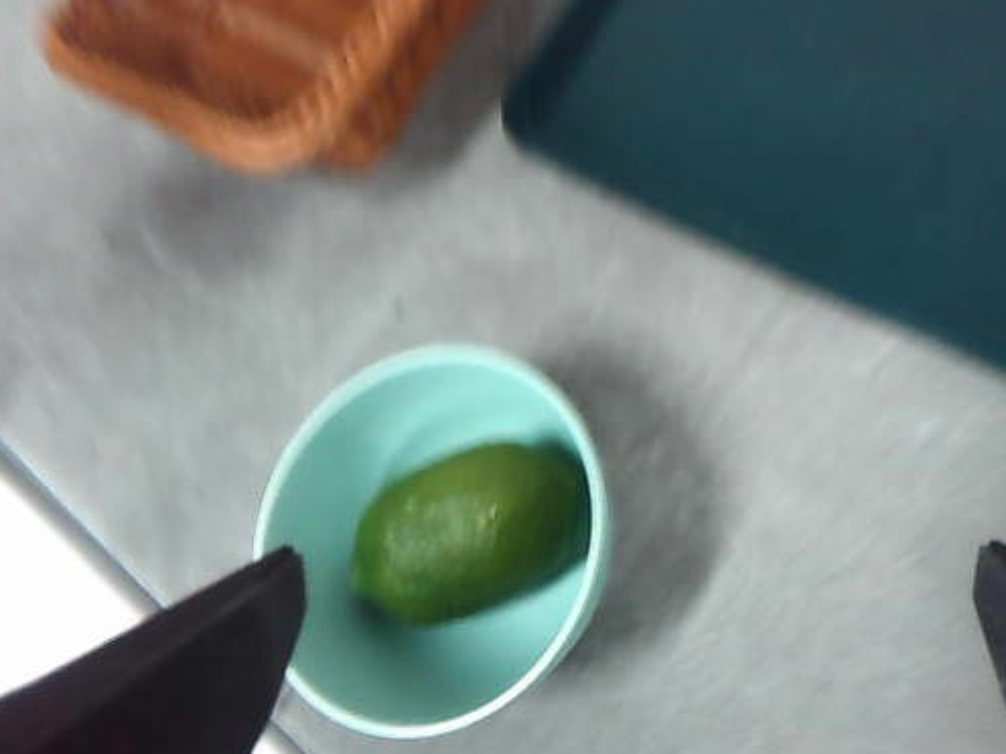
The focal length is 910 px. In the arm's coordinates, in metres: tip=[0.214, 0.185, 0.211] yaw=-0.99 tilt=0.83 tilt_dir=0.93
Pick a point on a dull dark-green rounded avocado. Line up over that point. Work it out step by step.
Dull dark-green rounded avocado: at (471, 528)
Spot straight below the gripper: (846, 668)
Gap right in the picture ≈ -0.106 m
Gap up in the picture ≈ 0.039 m
Picture right, in the arm's axes = (cos(yaw), sin(yaw)) = (cos(-0.99), sin(-0.99)) = (0.549, -0.836)
Picture up, in the arm's axes = (-sin(yaw), cos(yaw)) = (0.836, 0.549)
Move = gap right * picture right + gap up * picture up = -0.106 * (0.549, -0.836) + 0.039 * (0.836, 0.549) = (-0.026, 0.110) m
Goal = tip + move = (0.214, 0.185) + (-0.026, 0.110) = (0.188, 0.295) m
Length of the move = sqrt((-0.026)^2 + 0.110^2) = 0.113 m
Lined up before the move (within 0.02 m)? 0.113 >= 0.02, so no
